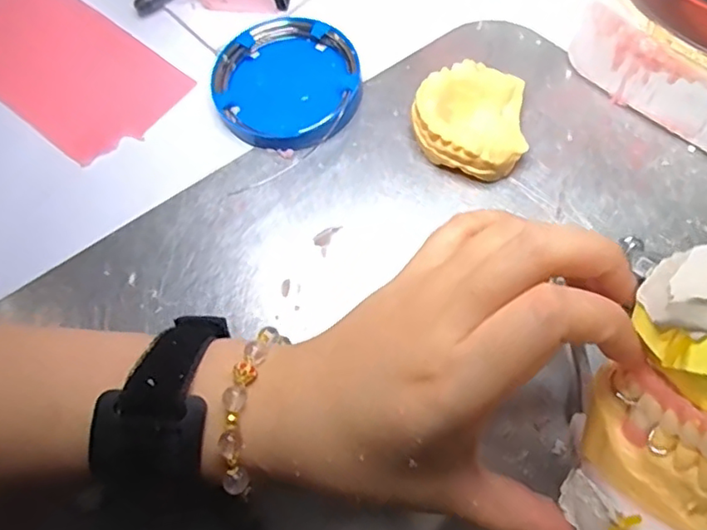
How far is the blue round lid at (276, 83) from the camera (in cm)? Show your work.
Endpoints: (210, 83), (362, 83)
True span ≈ 8.3 cm
Span in the image = 362 - 210 = 152 px
Focal length ≈ 600 px
Depth = focal length × true span / span in the image = 600 × 8.3 / 152 = 32.8 cm
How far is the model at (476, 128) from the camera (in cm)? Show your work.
Endpoints: (471, 60), (471, 178)
True span ≈ 6.1 cm
Span in the image = 178 - 60 = 118 px
Depth = focal length × true span / span in the image = 600 × 6.1 / 118 = 31.0 cm
